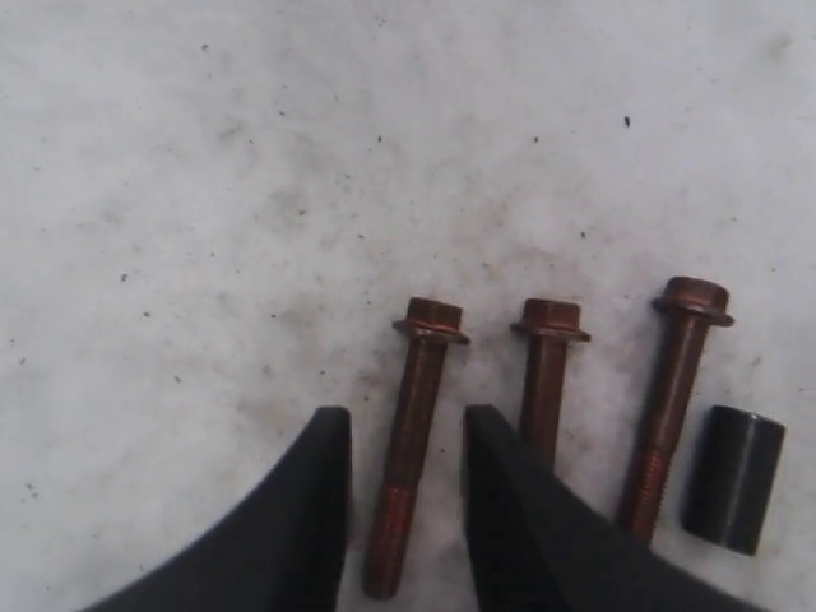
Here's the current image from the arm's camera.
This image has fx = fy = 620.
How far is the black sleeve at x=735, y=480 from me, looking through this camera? Around 15.8 cm.
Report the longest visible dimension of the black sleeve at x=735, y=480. Around 3.3 cm.
